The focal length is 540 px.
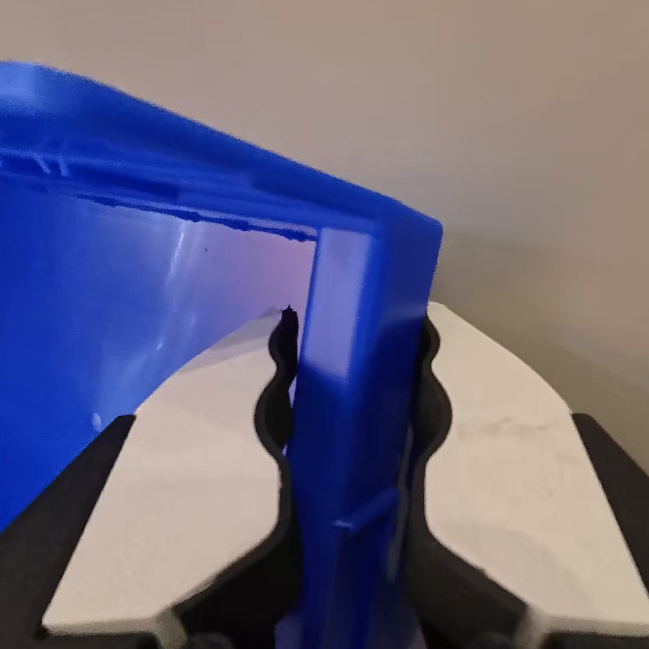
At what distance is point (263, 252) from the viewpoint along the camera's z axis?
170mm

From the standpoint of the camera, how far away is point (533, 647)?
58mm

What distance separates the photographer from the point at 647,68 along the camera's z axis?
11.4 cm

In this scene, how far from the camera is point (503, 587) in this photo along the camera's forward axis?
0.062 m

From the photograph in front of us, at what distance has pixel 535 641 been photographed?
0.058 meters

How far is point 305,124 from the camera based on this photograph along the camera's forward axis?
0.167 metres

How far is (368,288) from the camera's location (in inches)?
3.81

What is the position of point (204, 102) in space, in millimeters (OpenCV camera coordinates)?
(-40, -74, 190)

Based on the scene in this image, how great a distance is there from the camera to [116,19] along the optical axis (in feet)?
0.698

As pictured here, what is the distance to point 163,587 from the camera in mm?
64
